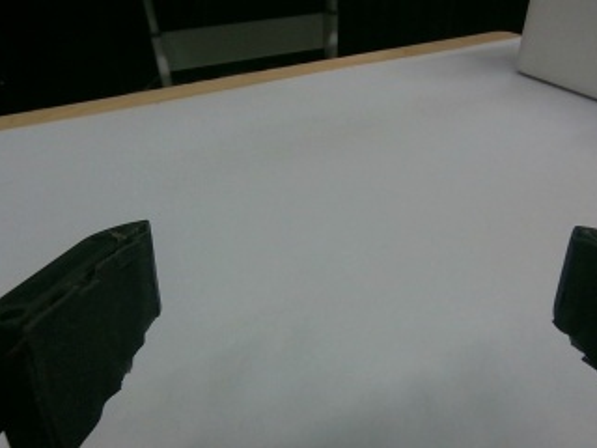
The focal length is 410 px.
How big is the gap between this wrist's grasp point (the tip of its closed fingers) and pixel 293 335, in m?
0.088

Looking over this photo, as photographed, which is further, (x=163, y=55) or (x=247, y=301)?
(x=163, y=55)

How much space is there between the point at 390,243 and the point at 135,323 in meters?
0.174

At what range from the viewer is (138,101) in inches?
17.81

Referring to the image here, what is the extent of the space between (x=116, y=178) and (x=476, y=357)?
0.261m

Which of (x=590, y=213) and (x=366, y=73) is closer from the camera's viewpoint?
(x=590, y=213)

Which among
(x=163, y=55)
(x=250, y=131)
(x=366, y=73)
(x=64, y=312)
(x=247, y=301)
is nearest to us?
(x=64, y=312)

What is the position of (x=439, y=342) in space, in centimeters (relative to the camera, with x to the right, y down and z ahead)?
(6.4, 5.4, 18.0)

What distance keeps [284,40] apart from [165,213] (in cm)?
174.9

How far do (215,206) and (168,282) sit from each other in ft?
0.225

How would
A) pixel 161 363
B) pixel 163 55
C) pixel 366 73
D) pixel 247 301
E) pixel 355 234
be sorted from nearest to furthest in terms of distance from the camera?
pixel 161 363
pixel 247 301
pixel 355 234
pixel 366 73
pixel 163 55

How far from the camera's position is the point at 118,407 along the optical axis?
0.536ft

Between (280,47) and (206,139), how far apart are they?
1.649 meters

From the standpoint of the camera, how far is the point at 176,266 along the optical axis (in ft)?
0.739

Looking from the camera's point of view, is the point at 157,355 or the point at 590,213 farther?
the point at 590,213

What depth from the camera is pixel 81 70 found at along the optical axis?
5.368 feet

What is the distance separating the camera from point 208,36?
5.491ft

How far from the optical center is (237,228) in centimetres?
25.0

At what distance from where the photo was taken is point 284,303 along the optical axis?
20.2 centimetres

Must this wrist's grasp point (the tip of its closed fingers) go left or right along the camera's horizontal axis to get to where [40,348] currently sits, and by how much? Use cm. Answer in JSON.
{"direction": "left", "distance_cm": 5.2}

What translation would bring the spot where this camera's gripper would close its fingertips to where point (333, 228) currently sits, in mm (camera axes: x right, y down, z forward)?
(6, -5, 133)

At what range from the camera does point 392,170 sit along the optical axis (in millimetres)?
295

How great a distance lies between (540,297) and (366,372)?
0.100 meters

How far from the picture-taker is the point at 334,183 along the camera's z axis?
284 millimetres

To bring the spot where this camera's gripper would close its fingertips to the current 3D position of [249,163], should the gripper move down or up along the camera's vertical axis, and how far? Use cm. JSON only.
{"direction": "up", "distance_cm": 5.4}

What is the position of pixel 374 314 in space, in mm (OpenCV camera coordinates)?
(37, 44, 194)

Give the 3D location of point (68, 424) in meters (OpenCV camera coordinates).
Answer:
(-0.036, 0.031, 0.064)
